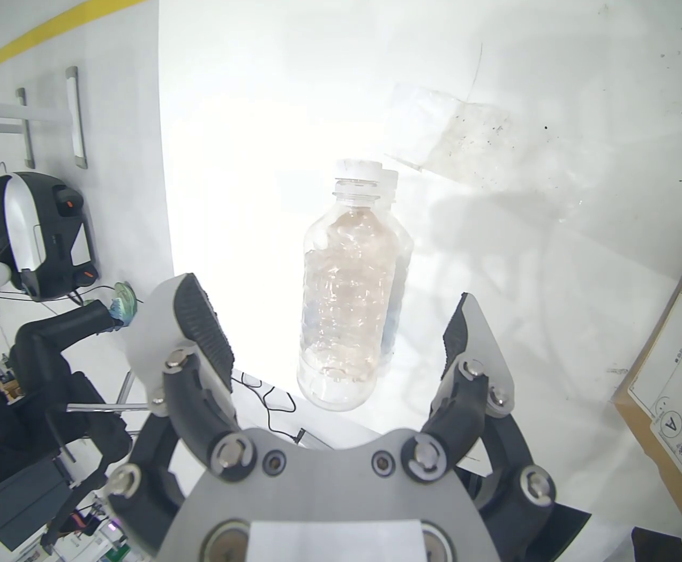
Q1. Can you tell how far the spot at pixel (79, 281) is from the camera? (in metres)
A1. Depth: 1.426 m.

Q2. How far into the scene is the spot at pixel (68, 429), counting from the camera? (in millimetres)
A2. Depth: 974 mm.

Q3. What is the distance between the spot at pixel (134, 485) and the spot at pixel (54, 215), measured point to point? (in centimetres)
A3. It comes to 191.2 cm.

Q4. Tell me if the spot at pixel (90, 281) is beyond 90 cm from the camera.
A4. Yes.

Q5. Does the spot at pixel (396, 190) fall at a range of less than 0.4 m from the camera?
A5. Yes.

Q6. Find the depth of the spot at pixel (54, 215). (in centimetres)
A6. It's roughly 121.1 cm from the lens.

